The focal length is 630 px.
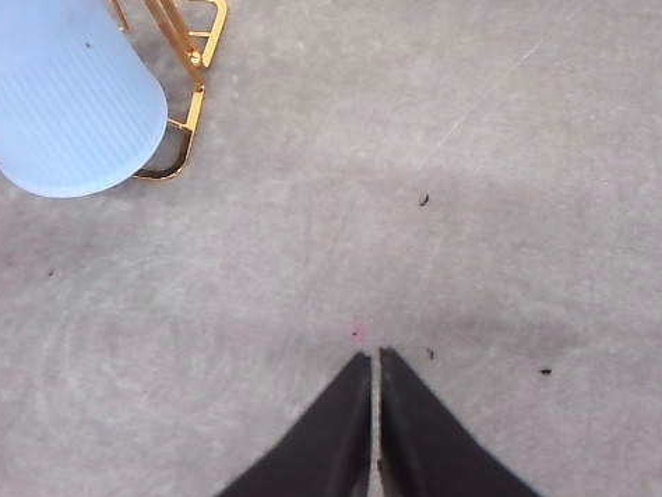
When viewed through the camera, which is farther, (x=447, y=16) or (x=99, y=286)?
(x=447, y=16)

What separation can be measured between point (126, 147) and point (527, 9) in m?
0.24

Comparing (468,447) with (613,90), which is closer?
(468,447)

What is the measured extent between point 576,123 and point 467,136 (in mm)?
60

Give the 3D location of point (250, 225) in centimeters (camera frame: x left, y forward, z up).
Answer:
(4.2, 33.4, 1.2)

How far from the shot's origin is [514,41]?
360 millimetres

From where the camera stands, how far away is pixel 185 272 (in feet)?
1.08

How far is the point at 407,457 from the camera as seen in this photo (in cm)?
8.4

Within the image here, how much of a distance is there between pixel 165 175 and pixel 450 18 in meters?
0.19

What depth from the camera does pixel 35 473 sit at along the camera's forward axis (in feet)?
0.98

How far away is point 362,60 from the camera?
0.37 metres

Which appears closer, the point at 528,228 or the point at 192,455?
the point at 192,455

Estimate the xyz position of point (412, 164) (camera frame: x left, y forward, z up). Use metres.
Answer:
(-0.044, 0.338, 0.046)

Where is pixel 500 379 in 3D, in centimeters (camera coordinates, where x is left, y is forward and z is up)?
(-7.9, 29.1, -6.0)

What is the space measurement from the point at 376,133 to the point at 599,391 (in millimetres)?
174

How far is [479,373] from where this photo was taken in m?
0.29

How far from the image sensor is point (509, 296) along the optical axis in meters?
0.30

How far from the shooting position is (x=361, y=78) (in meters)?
0.36

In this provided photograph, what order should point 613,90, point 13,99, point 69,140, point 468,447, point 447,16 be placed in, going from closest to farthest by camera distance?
point 468,447 < point 13,99 < point 69,140 < point 613,90 < point 447,16

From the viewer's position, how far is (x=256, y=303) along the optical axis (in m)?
0.32

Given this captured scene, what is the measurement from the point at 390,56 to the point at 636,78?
0.14m

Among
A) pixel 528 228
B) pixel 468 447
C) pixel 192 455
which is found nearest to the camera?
pixel 468 447
